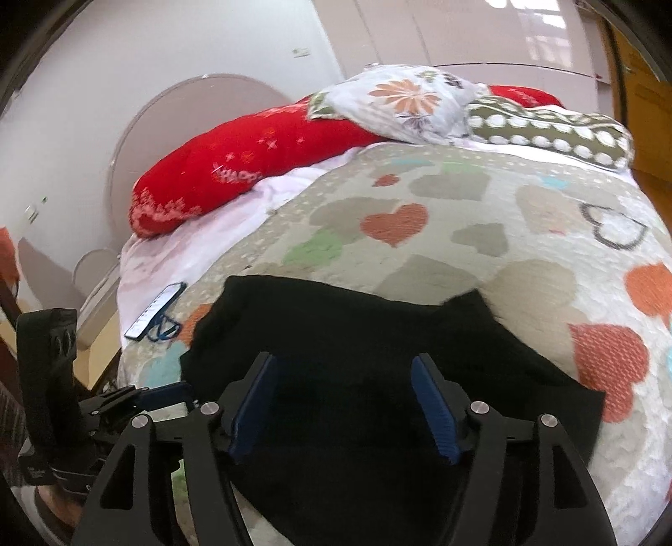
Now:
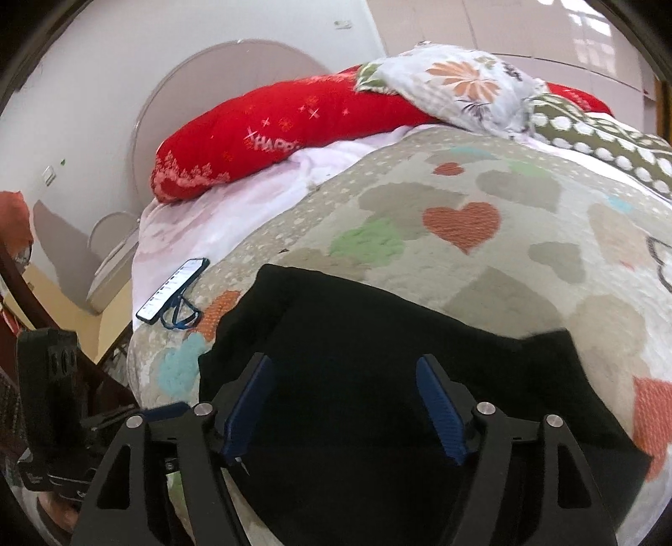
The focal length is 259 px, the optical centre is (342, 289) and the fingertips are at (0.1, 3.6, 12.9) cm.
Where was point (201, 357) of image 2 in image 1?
[182, 357]
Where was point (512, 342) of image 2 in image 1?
[430, 309]
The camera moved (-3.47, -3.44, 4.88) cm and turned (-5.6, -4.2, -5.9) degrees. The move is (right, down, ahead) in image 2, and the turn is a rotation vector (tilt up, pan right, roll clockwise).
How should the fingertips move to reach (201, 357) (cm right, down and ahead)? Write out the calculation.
Same point in image 1: (182, 357)
Lens distortion: large, but it mostly cancels out here
Without the rotation = (182, 357) rotated by (5.6, 4.2, 5.9) degrees = (205, 314)
Shift in y = 314 - 357 = -43 px
Pixels from centre = 314 - 289 = 25 px
Depth = (focal length * move down - pixels from centre * move ahead) / shift = (259 * (-3.44) - 25 * 4.88) / (-43) = (-890.96 - 122) / (-43) = -1012.96 / (-43) = 23.6 cm
Right of the camera ~ -14.8 cm
Down from the camera ~ 7.1 cm
From the fingertips = (right, down, depth) - fingertips = (-14.8, 7.1, 23.6) - (0.1, 3.6, 12.9) = (-14.9, 3.5, 10.7) cm
Between the fingers? no
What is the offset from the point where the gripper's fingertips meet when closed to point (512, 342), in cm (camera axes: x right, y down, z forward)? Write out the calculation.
Same point in image 1: (430, 309)
Lens distortion: too large to triangulate
Estimated depth ~ 15.2 cm
Right of the camera ~ 12.0 cm
Down from the camera ~ 3.8 cm
From the fingertips = (right, down, depth) - fingertips = (12.0, 3.8, 15.2) - (0.1, 3.6, 12.9) = (11.9, 0.2, 2.3) cm
Between the fingers? no
